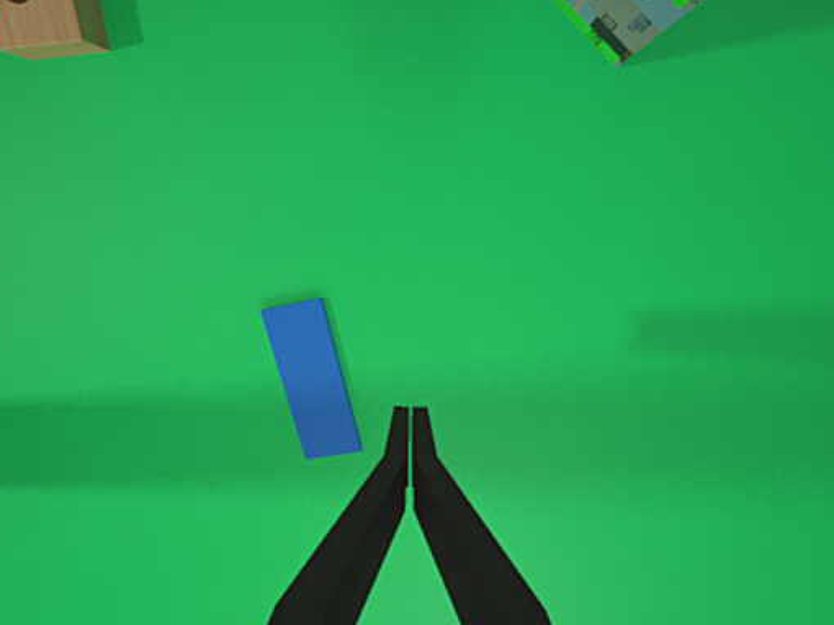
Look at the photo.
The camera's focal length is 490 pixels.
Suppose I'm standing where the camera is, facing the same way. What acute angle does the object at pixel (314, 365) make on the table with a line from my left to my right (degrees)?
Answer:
78
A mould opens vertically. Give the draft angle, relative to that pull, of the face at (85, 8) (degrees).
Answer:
0
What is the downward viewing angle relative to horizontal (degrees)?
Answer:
75
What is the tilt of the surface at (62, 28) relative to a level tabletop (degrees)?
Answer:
0
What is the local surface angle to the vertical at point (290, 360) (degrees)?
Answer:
90
